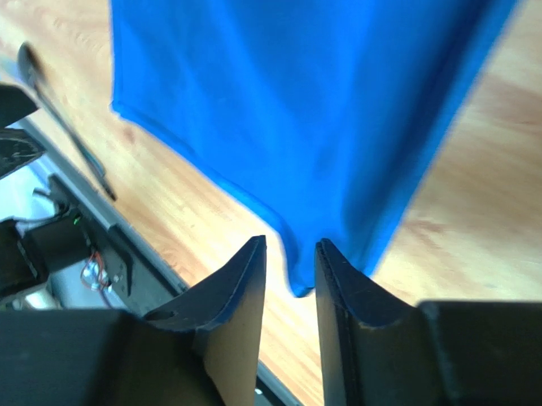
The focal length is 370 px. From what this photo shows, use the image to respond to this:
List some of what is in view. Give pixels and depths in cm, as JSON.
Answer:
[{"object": "napkin", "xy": [300, 275], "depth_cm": 23.1}]

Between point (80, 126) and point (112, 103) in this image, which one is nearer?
point (112, 103)

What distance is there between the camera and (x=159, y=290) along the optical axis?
0.409 meters

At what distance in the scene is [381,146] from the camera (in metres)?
0.157

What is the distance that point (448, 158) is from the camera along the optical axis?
0.470ft

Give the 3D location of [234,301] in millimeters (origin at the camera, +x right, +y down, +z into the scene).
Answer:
(-8, 22, 82)

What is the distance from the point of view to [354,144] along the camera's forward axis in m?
0.165

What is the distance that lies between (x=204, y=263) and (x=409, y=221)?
200mm

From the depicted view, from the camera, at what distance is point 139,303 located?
45.8 centimetres

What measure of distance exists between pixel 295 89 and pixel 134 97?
0.162 metres

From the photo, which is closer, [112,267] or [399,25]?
[399,25]

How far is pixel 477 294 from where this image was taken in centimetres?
15.5

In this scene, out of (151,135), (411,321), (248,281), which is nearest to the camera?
(411,321)

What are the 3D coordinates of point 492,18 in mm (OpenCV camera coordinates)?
(74, -61, 116)

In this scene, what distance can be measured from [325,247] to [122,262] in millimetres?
367

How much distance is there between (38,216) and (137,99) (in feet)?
1.426

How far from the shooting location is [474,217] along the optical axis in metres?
0.144

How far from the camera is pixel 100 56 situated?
1.027 feet
